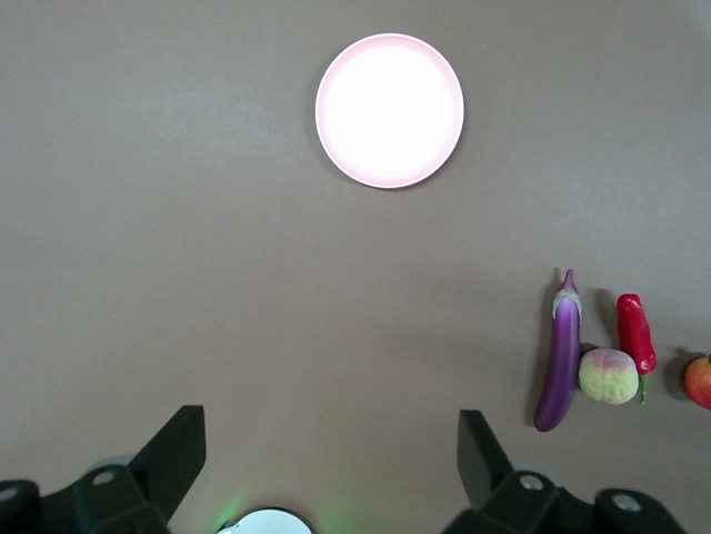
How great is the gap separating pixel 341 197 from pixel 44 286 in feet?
1.54

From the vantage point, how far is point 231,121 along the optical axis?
0.60 meters

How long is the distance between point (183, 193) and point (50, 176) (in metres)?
0.20

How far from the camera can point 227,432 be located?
0.68m

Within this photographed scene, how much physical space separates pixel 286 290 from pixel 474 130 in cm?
35.4

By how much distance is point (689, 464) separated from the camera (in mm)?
681

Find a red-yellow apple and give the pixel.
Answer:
[700, 379]

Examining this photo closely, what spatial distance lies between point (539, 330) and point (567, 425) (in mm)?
164

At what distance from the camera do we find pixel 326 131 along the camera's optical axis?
58.2 cm

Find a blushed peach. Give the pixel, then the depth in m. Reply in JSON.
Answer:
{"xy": [608, 375], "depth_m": 0.596}

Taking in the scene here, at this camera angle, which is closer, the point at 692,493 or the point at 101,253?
the point at 101,253

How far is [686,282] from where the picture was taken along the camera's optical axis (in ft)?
2.07

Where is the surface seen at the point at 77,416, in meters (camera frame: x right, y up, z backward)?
(-0.450, -0.231, -0.681)

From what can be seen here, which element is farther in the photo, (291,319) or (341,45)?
(291,319)

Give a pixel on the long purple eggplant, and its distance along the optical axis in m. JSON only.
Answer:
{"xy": [561, 354], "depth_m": 0.619}

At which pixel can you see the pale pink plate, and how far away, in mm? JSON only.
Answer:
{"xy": [389, 109], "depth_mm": 582}

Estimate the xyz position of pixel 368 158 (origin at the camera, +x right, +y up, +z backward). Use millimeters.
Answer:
(13, 156, -595)

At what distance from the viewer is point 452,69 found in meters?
0.56

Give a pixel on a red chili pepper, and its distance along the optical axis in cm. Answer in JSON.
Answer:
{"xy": [636, 334], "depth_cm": 61.0}

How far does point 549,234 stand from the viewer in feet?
2.04

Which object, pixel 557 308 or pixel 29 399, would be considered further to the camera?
pixel 29 399

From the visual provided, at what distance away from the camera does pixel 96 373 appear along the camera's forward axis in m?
0.67
